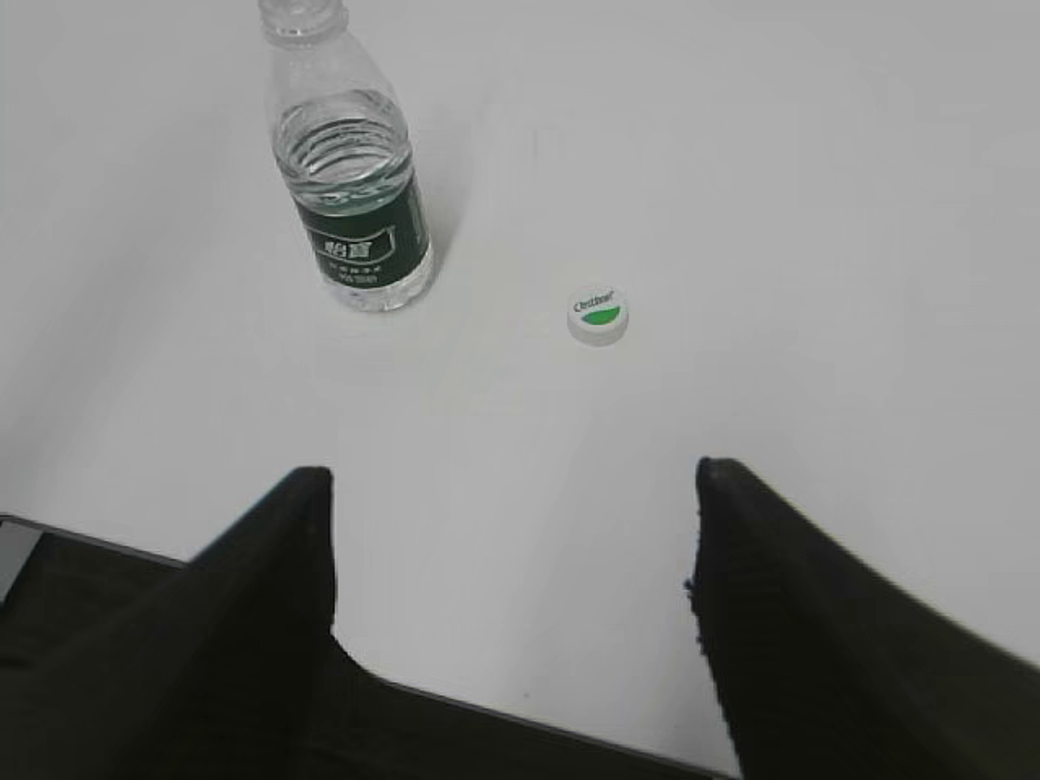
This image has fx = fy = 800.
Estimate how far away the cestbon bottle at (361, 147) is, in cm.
34.0
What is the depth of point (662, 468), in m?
0.37
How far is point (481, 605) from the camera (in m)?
0.34
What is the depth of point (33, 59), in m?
0.53
